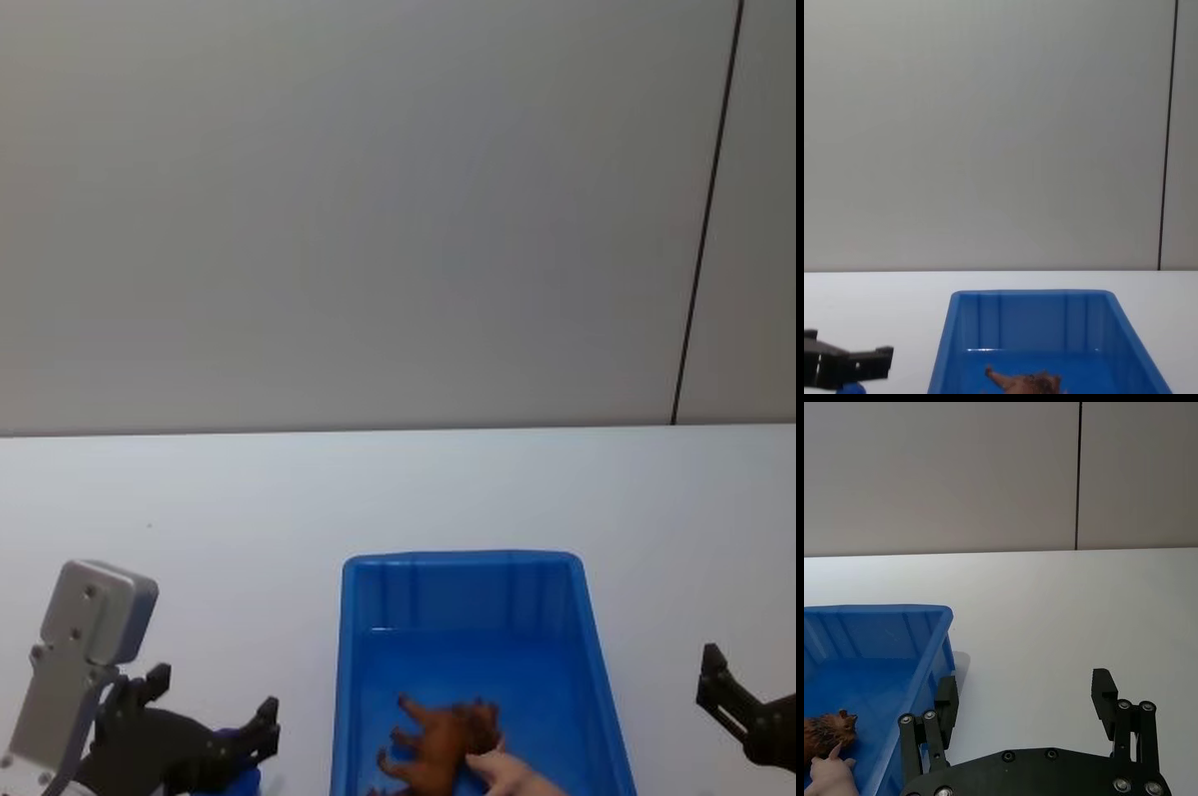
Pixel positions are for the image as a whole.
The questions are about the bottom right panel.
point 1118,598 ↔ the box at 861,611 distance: 32.6 centimeters.
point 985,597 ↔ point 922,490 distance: 22.9 centimeters.
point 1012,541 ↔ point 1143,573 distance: 23.4 centimeters.
